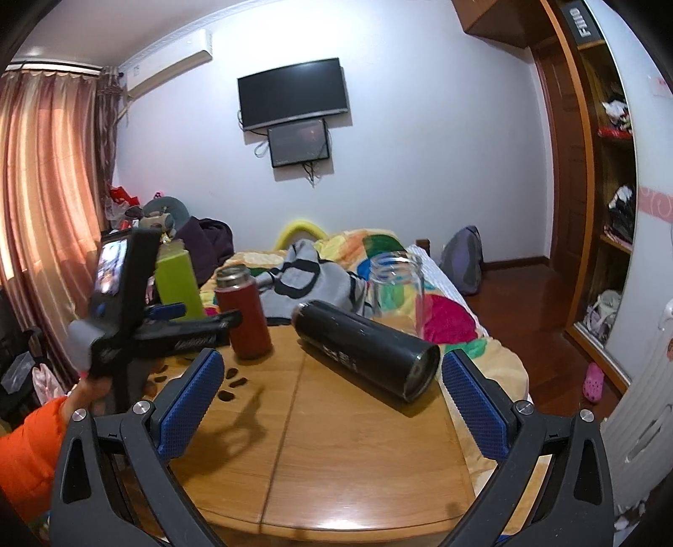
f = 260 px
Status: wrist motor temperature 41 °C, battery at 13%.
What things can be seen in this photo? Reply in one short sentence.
A wooden table with a red flask, a black cylinder, a clear jar and a green container, with a bed, curtains, shelves and two wall-mounted screens behind.
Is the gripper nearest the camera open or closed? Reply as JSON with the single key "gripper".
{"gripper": "open"}
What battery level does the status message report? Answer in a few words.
13%
Work out how far the point seen at <366, 354> is from the spot at pixel <226, 434>. Use a full sentence.
The point seen at <366, 354> and the spot at pixel <226, 434> are 171 mm apart.
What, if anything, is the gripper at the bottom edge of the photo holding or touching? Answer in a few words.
Nothing
